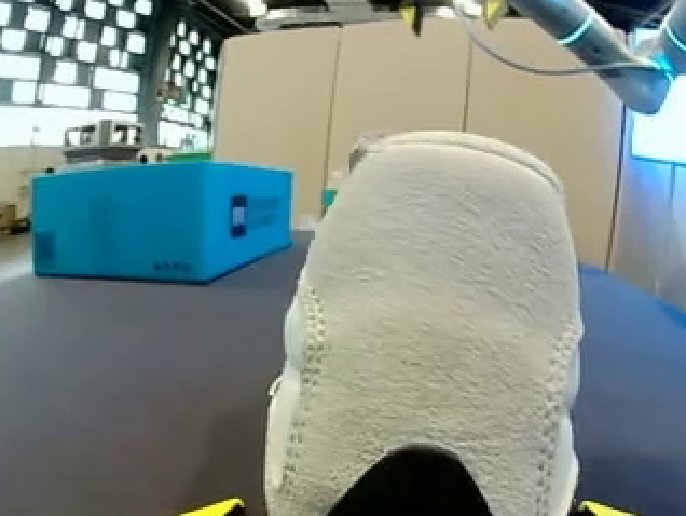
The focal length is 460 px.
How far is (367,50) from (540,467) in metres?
2.636

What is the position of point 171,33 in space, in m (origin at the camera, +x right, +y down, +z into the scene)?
(-3.018, -3.903, 6.777)

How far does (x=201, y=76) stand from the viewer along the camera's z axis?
702.5 centimetres

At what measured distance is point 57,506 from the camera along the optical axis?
134 mm

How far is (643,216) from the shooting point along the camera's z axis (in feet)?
6.305

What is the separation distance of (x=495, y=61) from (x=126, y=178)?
2122 millimetres

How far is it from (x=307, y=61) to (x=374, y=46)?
0.412 m

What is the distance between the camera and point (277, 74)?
2631 mm

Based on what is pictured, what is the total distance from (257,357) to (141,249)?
0.300 meters

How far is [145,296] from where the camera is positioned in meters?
0.457

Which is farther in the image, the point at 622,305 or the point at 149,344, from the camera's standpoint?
the point at 622,305

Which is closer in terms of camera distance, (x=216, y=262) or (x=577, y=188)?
(x=216, y=262)

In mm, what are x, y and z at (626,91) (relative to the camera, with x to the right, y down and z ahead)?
(519, -346, 714)

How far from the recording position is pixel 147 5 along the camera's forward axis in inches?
253.46

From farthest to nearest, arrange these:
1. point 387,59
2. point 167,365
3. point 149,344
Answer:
point 387,59 > point 149,344 > point 167,365

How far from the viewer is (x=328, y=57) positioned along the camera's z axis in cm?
249.6

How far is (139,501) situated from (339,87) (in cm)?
257.2

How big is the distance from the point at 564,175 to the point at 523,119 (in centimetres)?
35.1

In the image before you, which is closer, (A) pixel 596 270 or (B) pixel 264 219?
(B) pixel 264 219

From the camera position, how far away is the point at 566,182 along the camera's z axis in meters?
2.060

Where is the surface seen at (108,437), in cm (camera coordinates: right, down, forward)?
(-11.7, 8.0, 18.9)

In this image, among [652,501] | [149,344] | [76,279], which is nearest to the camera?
[652,501]

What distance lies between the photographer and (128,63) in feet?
20.939
